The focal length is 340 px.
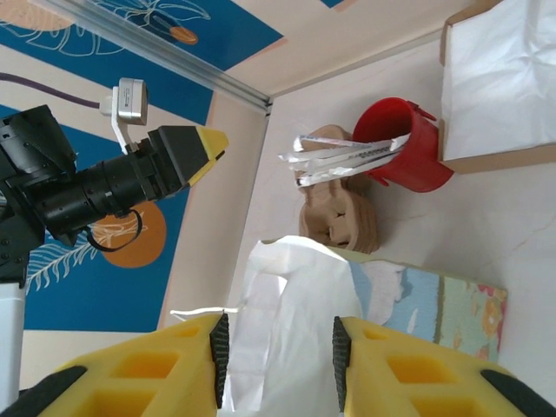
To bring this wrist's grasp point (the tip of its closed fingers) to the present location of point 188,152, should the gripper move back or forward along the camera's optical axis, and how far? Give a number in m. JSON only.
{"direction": "forward", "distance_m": 0.240}

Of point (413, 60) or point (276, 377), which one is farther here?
point (413, 60)

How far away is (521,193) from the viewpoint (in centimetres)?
38.8

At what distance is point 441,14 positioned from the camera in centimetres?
51.5

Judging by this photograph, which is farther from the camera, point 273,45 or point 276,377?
point 273,45

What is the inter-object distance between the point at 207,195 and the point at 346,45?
48.0 cm

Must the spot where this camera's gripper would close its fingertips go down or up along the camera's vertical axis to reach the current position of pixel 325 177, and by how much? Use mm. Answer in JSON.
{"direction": "up", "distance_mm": 69}

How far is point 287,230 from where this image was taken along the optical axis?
712 mm

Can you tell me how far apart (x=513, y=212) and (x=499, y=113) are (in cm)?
11.5

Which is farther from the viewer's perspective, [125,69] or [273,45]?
[125,69]

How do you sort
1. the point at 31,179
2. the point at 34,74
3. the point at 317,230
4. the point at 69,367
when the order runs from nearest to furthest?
the point at 69,367
the point at 31,179
the point at 317,230
the point at 34,74

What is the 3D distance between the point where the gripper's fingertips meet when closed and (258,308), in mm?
247

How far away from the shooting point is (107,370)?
0.062 metres

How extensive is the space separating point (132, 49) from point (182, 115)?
174mm

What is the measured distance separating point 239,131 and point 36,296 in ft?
1.962

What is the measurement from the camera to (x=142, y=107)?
357 mm

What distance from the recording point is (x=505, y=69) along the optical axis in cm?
38.7

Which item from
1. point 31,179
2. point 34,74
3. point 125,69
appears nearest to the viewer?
point 31,179

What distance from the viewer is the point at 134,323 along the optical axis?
0.781 metres

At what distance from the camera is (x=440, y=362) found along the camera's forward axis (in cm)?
6.6

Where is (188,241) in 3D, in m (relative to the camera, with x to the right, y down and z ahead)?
(-0.221, 0.081, 0.855)

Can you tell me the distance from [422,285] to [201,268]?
0.684 metres

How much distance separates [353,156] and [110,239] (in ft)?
1.909

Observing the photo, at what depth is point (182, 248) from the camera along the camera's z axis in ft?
2.777

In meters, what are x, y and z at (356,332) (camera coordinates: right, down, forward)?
(0.019, 0.029, 0.079)

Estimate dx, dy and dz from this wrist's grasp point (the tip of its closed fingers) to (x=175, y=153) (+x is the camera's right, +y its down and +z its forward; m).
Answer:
(-0.099, -0.087, 0.235)

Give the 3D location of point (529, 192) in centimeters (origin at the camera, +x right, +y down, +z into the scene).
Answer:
(28.7, -1.8, 38.3)
